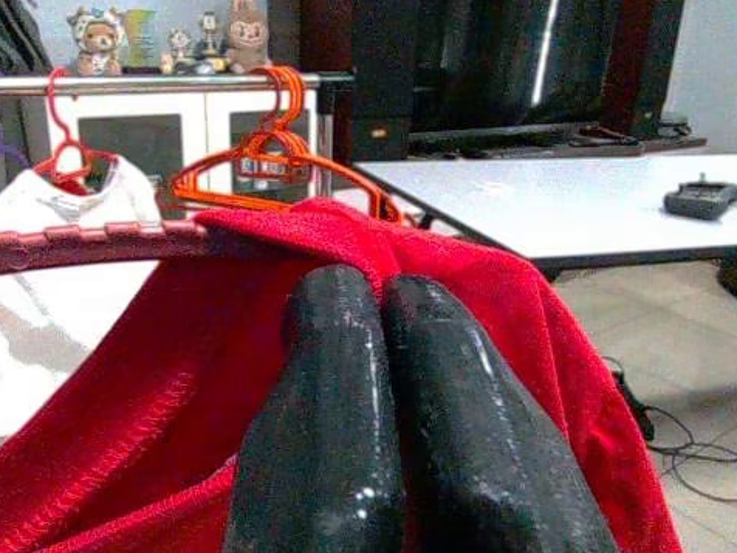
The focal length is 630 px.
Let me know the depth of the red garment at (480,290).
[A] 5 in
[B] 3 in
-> [A] 5 in
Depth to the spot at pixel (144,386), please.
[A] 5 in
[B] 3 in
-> [A] 5 in
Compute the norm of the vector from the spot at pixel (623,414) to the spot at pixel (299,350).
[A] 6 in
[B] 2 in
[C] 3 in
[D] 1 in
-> [C] 3 in
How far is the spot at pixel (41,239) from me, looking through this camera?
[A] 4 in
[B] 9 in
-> [A] 4 in
